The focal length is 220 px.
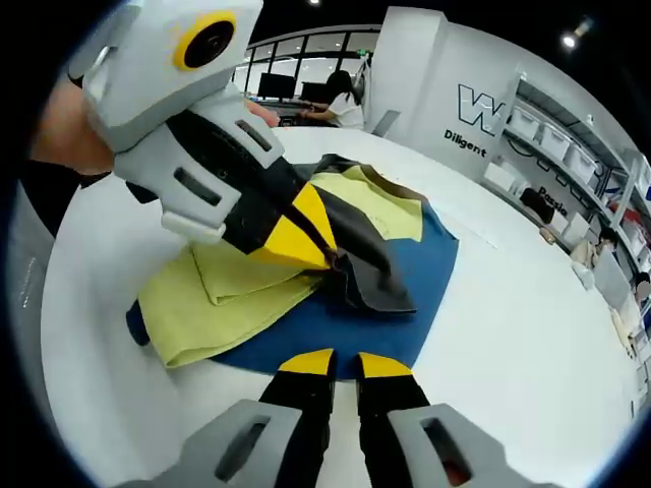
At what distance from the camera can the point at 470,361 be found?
0.132 metres

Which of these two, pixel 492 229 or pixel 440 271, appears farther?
pixel 492 229

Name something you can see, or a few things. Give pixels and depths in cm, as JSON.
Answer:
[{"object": "floppy garment", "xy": [234, 295], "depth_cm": 12.6}, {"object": "shared blue template", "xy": [346, 330], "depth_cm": 13.3}]

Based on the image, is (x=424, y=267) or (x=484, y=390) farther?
(x=424, y=267)

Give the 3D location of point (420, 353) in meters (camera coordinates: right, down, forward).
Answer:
(0.059, 0.071, 0.134)

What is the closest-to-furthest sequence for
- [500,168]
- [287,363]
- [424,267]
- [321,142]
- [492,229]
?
[287,363] → [424,267] → [492,229] → [321,142] → [500,168]

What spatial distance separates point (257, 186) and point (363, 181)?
10.15 inches

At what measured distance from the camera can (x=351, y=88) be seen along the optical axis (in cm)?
154.7

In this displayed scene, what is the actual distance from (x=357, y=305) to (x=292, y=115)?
2.233m

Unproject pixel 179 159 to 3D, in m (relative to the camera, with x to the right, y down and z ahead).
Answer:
(-0.072, -0.043, 0.071)

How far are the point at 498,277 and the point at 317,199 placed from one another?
0.869 ft

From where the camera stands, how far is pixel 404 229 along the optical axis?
0.836 feet

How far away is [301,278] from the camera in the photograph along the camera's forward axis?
15.2 centimetres

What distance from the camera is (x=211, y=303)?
0.388ft

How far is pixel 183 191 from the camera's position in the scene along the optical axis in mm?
73

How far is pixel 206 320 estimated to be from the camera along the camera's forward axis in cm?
10.9

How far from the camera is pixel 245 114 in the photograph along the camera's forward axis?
9.8cm

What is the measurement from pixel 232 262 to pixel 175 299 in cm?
5.1
